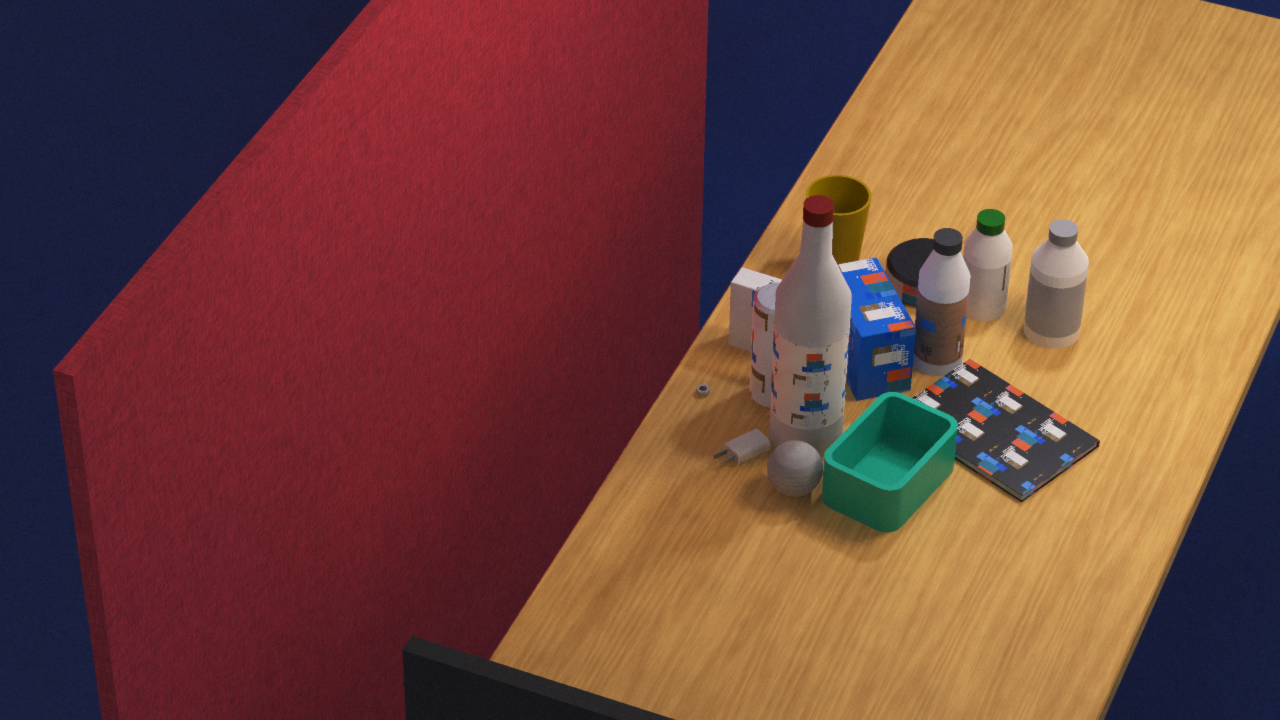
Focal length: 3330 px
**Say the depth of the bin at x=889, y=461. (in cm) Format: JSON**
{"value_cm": 341}

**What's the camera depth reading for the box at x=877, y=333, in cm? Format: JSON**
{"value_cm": 343}

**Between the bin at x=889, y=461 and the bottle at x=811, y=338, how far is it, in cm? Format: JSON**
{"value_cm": 18}

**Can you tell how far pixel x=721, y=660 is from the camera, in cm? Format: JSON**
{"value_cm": 320}

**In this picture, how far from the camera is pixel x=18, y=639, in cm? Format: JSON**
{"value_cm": 444}

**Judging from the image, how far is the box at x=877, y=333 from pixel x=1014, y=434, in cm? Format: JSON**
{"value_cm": 18}

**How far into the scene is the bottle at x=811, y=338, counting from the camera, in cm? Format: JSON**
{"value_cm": 331}

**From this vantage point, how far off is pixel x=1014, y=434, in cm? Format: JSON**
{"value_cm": 343}

